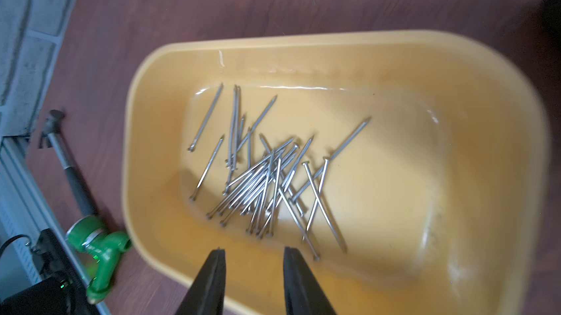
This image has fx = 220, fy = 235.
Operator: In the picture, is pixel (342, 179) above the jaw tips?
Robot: Yes.
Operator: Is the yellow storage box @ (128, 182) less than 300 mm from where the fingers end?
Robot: Yes.
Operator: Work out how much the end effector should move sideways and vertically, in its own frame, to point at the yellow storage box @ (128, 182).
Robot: Left 109 mm, down 29 mm.
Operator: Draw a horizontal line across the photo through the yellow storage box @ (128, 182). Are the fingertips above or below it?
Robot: Below.
